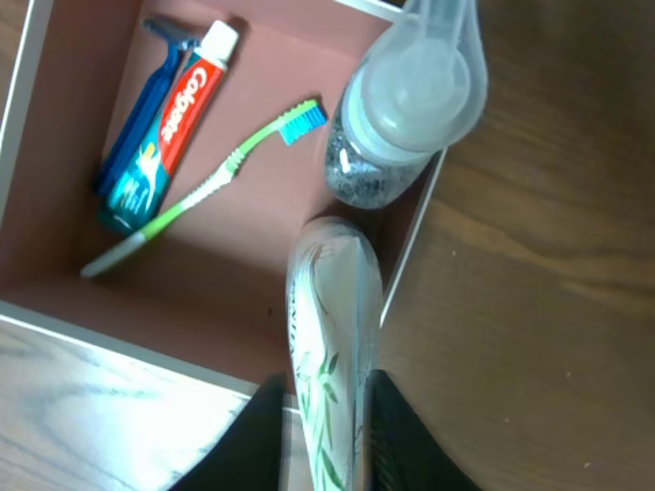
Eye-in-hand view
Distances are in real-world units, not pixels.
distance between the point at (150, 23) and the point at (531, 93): 0.24 m
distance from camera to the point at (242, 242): 0.29 m
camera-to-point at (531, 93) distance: 0.28 m
